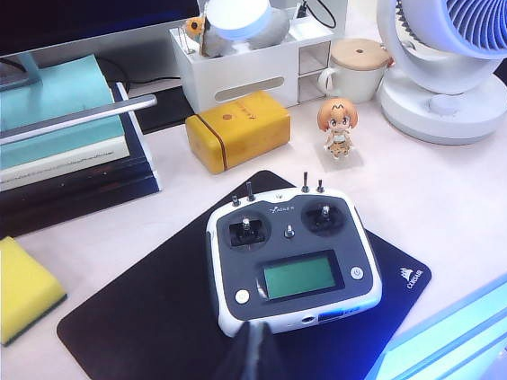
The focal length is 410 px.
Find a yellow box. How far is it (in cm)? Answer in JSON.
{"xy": [235, 132], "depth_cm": 57.0}
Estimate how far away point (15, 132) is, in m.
0.492
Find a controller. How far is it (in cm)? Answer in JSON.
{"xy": [292, 265], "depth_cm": 42.0}
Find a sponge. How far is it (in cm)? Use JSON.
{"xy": [31, 289], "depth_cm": 41.9}
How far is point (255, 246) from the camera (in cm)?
43.2
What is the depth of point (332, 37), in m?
0.668
